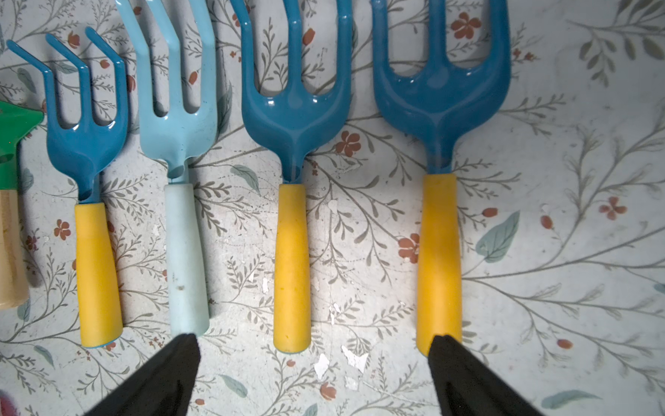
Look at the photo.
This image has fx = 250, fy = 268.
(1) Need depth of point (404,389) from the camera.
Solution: 7.2in
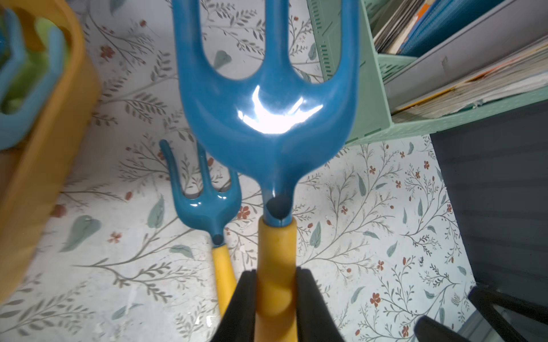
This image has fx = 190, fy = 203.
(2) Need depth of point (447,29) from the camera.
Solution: 9.7in
